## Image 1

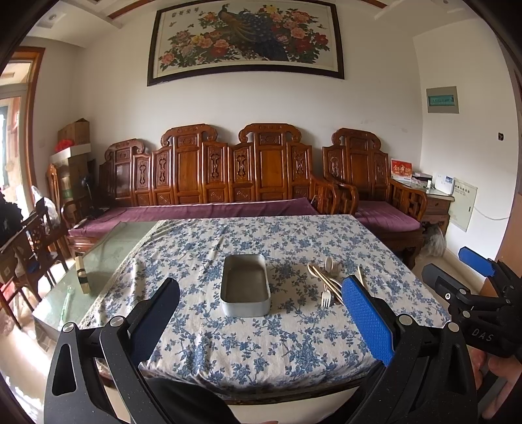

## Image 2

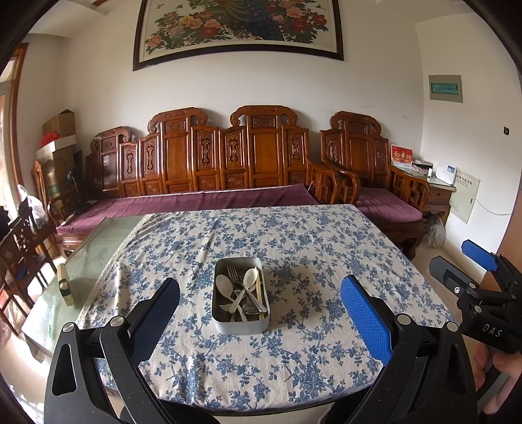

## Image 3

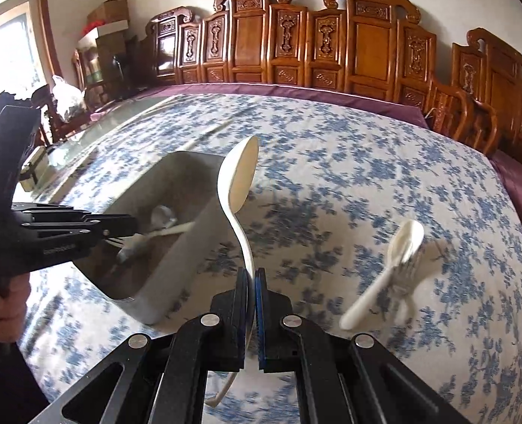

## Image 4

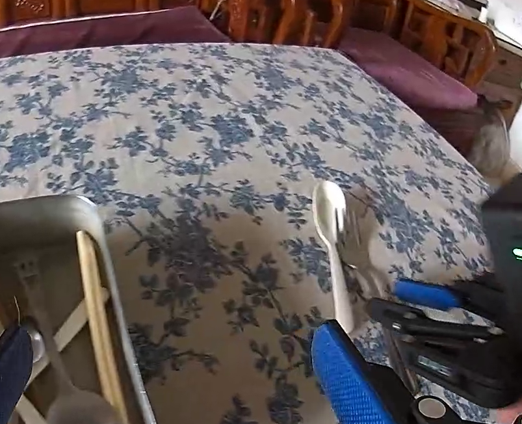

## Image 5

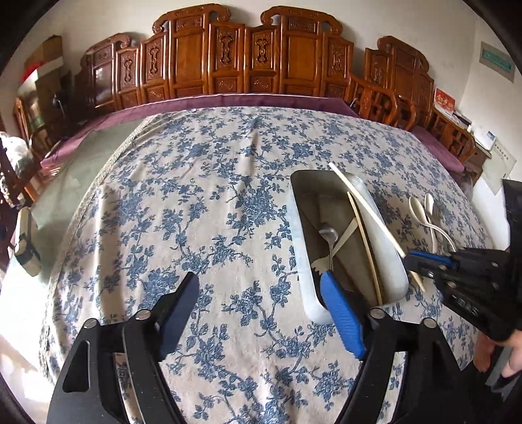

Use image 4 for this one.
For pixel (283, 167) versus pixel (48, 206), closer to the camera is pixel (48, 206).
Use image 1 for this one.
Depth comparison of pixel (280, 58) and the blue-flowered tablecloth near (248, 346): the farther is pixel (280, 58).
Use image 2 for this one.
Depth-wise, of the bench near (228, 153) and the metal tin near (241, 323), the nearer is the metal tin.
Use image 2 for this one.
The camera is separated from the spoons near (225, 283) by 0.50 meters.
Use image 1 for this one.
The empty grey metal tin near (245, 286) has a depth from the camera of 0.56 meters.
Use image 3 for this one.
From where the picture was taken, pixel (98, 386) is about 0.04 meters away.
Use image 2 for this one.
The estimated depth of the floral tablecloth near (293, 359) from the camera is 0.33 meters.
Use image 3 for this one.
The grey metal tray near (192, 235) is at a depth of 0.20 meters.
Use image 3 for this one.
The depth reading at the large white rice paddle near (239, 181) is 0.14 meters.
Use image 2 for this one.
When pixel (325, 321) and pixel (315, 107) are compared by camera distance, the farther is pixel (315, 107).
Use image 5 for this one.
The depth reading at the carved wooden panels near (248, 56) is 0.91 meters.
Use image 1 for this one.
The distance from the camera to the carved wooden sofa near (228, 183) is 1.63 meters.
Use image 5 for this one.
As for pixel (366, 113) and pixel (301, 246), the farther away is pixel (366, 113).
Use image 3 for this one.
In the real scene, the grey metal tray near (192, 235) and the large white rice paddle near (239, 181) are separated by 0.09 meters, point to point.
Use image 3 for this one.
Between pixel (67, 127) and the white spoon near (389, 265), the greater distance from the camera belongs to pixel (67, 127).
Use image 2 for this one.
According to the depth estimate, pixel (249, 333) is 0.39 meters from the camera.
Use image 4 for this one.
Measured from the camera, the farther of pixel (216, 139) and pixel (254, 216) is pixel (216, 139).
